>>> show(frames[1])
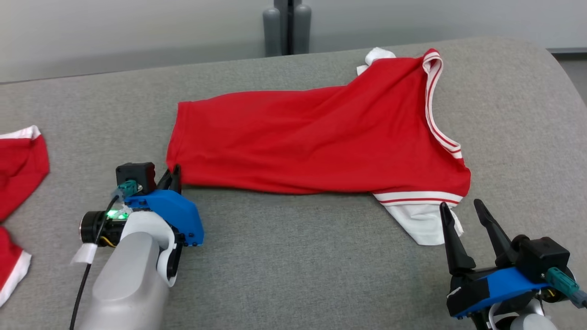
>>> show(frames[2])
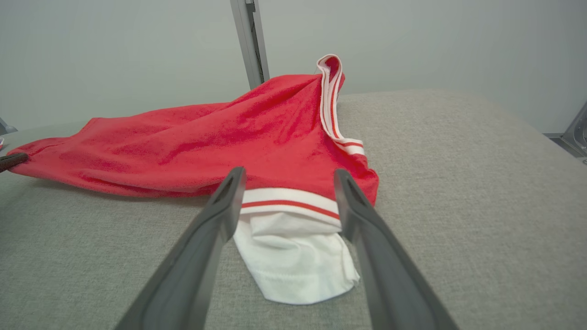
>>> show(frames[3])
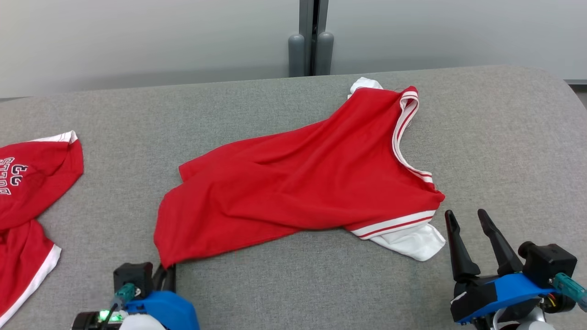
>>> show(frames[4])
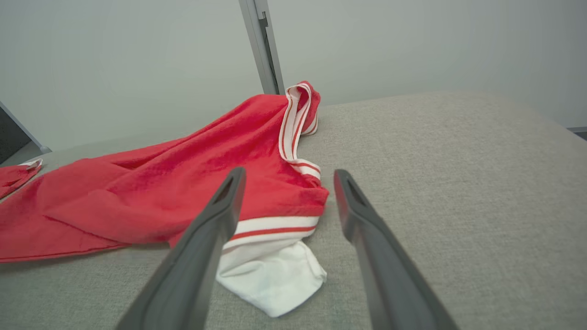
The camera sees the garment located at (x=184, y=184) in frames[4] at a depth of 0.244 metres.
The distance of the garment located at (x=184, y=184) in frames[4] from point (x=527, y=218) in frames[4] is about 0.318 metres.
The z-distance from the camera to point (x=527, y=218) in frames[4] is 0.175 metres.
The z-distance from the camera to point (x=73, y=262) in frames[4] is 0.215 metres.
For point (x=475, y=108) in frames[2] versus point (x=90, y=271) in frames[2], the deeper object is point (x=475, y=108) in frames[2].
